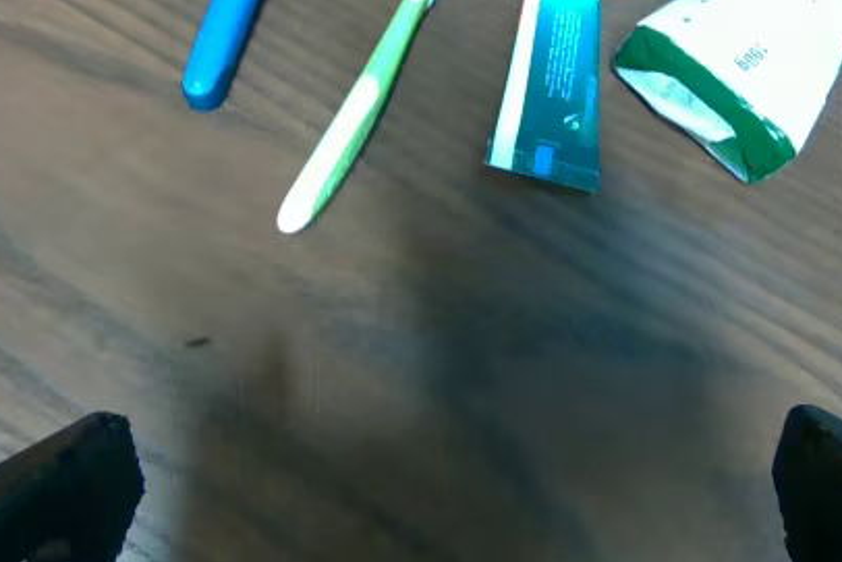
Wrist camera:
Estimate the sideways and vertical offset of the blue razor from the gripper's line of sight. 6.0 cm left, then 3.1 cm up
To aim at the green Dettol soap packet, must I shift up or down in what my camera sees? up
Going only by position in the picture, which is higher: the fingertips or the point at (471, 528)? the fingertips
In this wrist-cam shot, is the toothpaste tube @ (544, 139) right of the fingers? yes
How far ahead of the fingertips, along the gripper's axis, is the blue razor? ~11.7 cm
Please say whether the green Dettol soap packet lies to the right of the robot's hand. yes
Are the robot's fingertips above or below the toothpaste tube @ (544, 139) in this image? below
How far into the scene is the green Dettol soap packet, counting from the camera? ~18.3 cm
